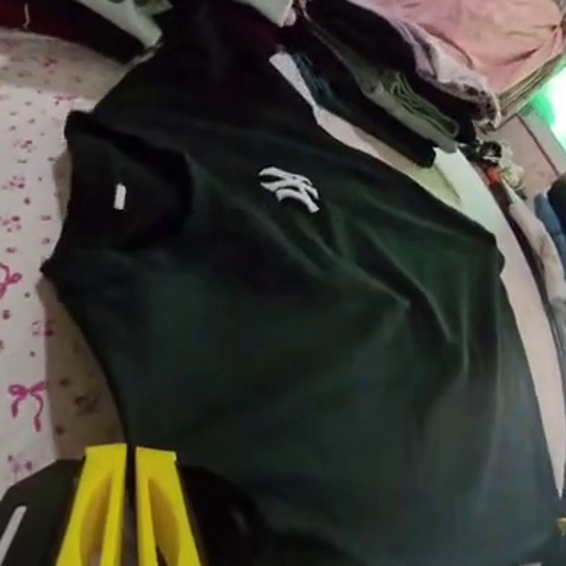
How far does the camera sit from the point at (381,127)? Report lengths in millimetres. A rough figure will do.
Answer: 689
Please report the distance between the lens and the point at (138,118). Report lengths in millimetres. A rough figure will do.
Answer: 374
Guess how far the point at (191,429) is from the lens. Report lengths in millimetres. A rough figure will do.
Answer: 236
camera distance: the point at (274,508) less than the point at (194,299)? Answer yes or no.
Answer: yes
